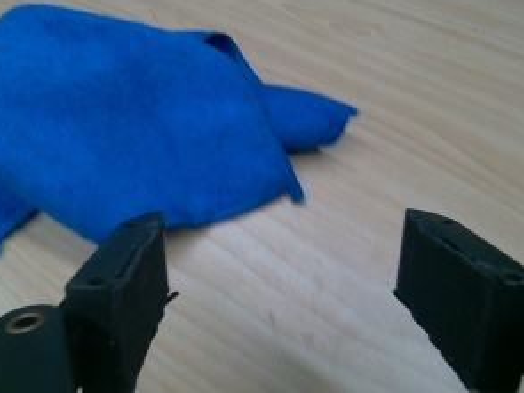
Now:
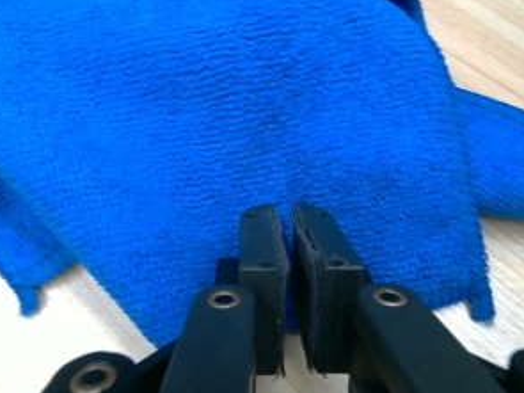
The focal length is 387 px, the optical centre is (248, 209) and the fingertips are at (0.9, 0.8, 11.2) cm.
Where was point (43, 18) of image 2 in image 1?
out of view
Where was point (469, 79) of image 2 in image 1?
[273, 80]
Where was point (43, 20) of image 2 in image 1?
out of view
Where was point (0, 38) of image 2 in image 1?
out of view
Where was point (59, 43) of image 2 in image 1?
[5, 91]
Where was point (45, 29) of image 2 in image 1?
out of view
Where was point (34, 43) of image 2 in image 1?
out of view
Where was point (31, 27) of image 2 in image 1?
out of view
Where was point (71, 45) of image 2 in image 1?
[13, 91]
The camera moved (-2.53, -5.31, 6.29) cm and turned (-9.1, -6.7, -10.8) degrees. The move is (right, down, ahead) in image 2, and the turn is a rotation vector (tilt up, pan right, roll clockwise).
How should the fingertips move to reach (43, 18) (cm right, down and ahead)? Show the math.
Same point in image 1: out of view, so can't triangulate
Depth by eye ~ 12.1 cm
Right of the camera = (x - centre x) * depth / focal length = (43 - 248) * 12.1 / 387 = -6.4 cm
Down from the camera = (y - centre y) * depth / focal length = (18 - 209) * 12.1 / 387 = -6.0 cm
From the fingertips = (right, down, depth) - fingertips = (-6.4, -6.0, 12.1) - (0.9, 0.8, 11.2) = (-7.3, -6.8, 0.9) cm
Between the fingers? no
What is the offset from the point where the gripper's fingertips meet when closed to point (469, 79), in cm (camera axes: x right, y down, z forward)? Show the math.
Same point in image 1: (273, 80)
Lens distortion: small
With the camera's turn undone = (273, 80) rotated by (9.1, 6.7, 10.8) degrees = (354, 17)
Shift in x = 354 - 469 = -115 px
Pixels from centre = 354 - 248 = 106 px
Depth = (focal length * move right - pixels from centre * move ahead) / shift = (387 * (-2.53) - 106 * 6.29) / (-115) = (-979.11 - 666.74) / (-115) = -1645.85 / (-115) = 14.3 cm
Right of the camera ~ 8.3 cm
Down from the camera ~ -4.9 cm
From the fingertips = (right, down, depth) - fingertips = (8.3, -4.9, 14.3) - (0.9, 0.8, 11.2) = (7.4, -5.7, 3.1) cm
Between the fingers? no
